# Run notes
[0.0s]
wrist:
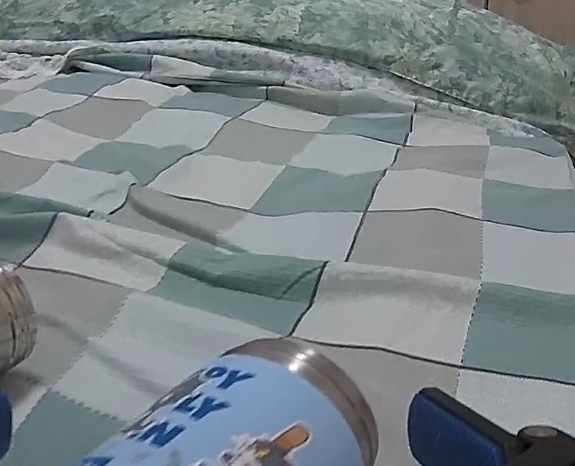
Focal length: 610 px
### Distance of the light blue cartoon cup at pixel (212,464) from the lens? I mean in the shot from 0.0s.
About 17.0 cm.

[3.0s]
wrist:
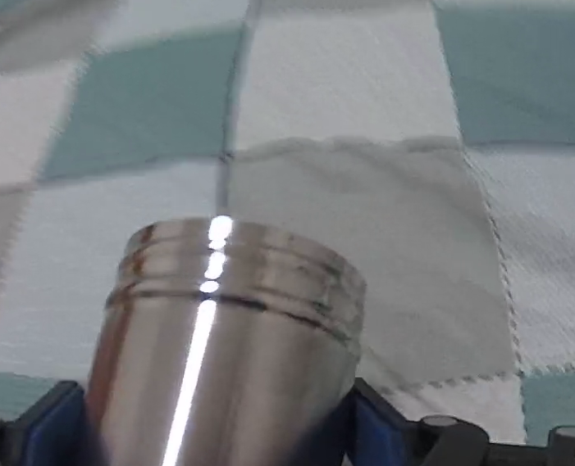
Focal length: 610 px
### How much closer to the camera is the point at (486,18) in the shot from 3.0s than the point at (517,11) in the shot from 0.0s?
155.8 cm.

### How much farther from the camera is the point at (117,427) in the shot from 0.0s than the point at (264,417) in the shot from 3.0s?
16.8 cm.

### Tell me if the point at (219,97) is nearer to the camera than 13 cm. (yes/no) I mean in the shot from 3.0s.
No.

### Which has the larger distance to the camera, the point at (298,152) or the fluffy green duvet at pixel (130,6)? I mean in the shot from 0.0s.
The fluffy green duvet at pixel (130,6).

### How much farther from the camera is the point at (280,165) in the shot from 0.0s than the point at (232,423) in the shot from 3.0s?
51.2 cm.

